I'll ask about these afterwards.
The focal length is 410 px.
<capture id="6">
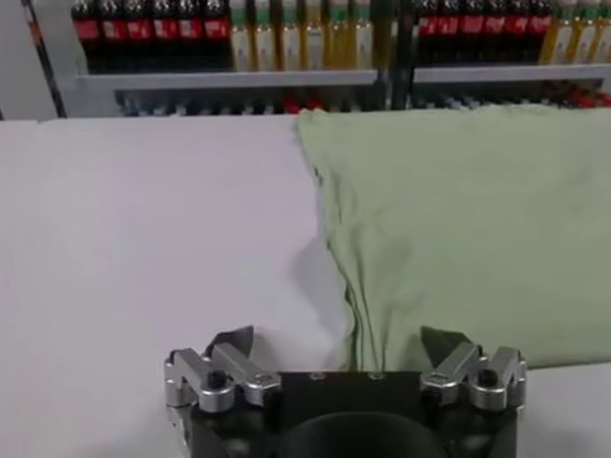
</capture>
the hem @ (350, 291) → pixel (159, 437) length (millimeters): 145
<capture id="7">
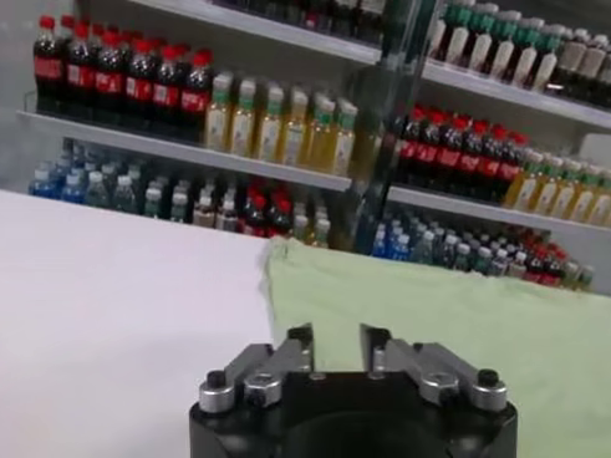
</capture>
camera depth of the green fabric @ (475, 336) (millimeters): 394
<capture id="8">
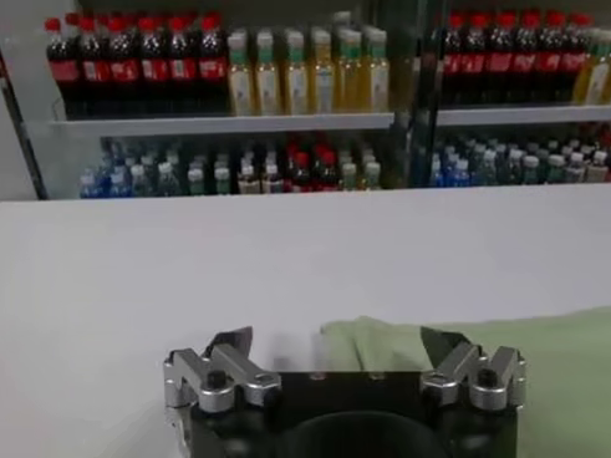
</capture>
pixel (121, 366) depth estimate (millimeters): 230
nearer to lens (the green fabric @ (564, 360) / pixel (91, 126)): green fabric @ (564, 360)
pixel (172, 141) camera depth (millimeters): 1319
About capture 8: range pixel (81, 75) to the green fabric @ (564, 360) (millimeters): 1153
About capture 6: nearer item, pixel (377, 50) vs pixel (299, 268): pixel (299, 268)
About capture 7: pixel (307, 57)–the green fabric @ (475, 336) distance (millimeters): 1202
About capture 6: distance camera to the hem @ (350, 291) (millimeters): 283
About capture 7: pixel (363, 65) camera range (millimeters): 1306
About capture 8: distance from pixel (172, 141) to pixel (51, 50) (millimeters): 402
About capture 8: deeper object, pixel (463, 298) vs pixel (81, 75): pixel (81, 75)
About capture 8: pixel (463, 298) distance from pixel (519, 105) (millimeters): 1062
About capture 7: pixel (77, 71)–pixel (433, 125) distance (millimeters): 979
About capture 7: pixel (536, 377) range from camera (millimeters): 354
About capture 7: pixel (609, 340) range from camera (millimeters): 447
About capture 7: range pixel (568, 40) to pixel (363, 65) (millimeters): 608
